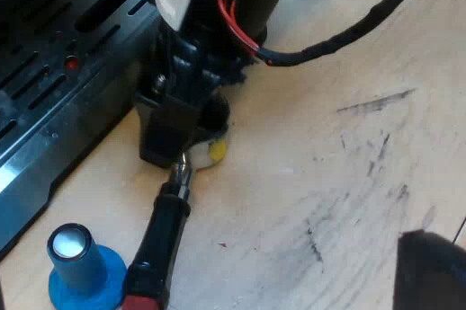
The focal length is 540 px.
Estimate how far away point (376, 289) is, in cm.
34.9
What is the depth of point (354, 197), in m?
0.387
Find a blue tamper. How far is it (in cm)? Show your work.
Pixel: (86, 275)
Opposite edges: (50, 273), (125, 270)
Span in pixels = sqrt((125 - 50)^2 + (273 - 270)^2) = 75 px
Actual span ≈ 4.7 cm
Depth = focal length * actual span / span in pixels = 540 * 4.7 / 75 = 33.8 cm
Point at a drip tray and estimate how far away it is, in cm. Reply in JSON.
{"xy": [4, 104], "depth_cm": 37.2}
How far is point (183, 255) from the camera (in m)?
0.367
